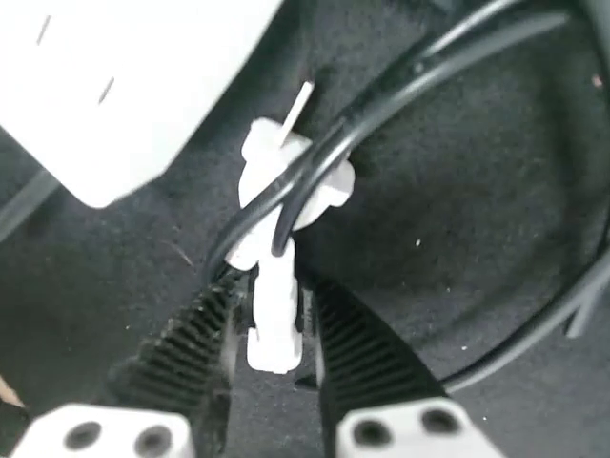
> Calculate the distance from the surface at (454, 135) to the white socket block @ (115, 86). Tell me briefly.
About 66 millimetres apart.
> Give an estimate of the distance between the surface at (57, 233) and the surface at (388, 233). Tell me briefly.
84 millimetres or so.
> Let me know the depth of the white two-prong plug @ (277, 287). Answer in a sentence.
It's about 110 millimetres away.
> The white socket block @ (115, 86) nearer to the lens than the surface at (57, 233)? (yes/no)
yes
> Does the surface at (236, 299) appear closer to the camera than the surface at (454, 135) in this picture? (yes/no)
no
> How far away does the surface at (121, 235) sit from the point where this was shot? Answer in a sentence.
It's 110 millimetres away.
